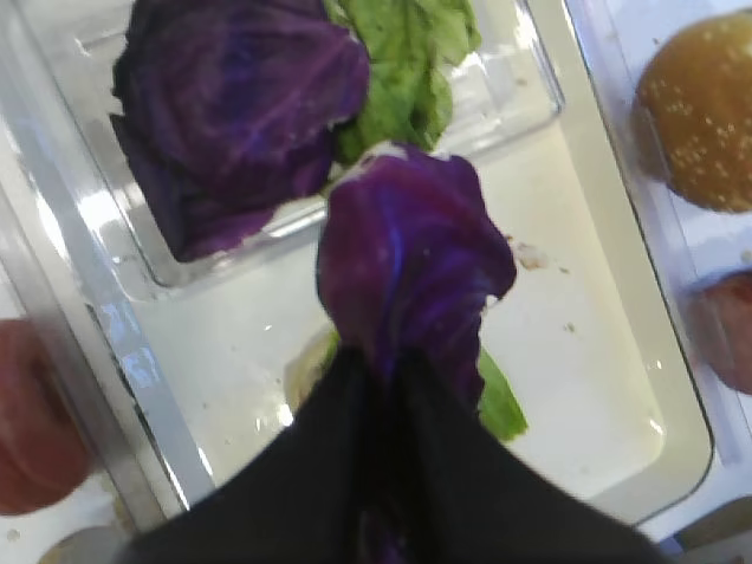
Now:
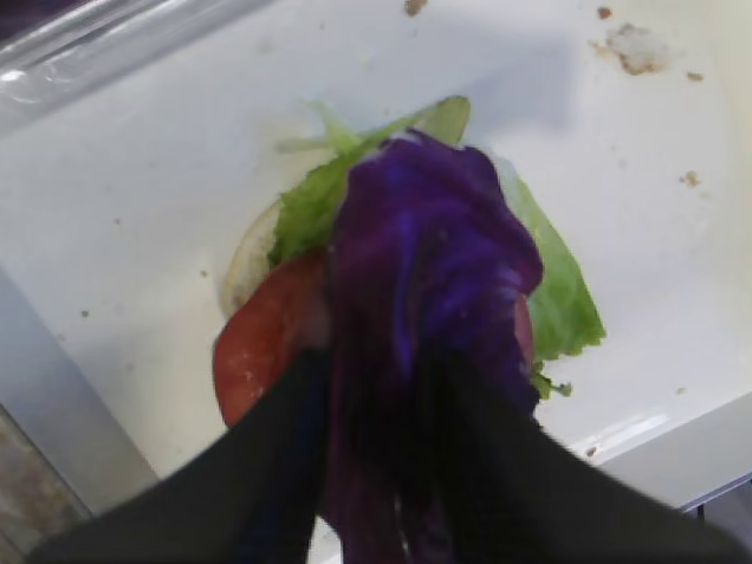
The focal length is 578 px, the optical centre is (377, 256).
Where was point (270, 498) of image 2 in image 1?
on the gripper
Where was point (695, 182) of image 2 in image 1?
[573, 330]
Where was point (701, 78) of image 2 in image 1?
[568, 272]
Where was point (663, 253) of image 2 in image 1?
[559, 374]
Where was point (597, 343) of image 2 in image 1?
[523, 433]
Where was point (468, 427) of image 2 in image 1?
on the gripper
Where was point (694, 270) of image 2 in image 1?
[580, 386]
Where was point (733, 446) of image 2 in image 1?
[621, 511]
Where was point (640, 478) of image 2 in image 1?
hidden
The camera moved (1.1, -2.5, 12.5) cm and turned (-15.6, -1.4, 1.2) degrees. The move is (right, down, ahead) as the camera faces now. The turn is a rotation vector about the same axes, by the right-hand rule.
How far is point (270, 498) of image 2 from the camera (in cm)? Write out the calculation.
Same point in image 1: it moves with the camera, so can't triangulate
Depth by eye ≈ 6.7 cm
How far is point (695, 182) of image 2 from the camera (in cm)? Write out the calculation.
Same point in image 1: (573, 330)
Lens distortion: small
Without the rotation = (573, 330) rotated by (15.6, 1.4, -1.2) degrees = (590, 167)
Disparity in x = 590 - 695 = -105 px
Pixels from centre = 590 - 377 = 213 px
Depth = (focal length * move right - pixels from centre * move ahead) / disparity = (578 * 1.1 - 213 * 12.5) / (-105) = (635.8 - 2662.5) / (-105) = -2026.7 / (-105) = 19.3 cm
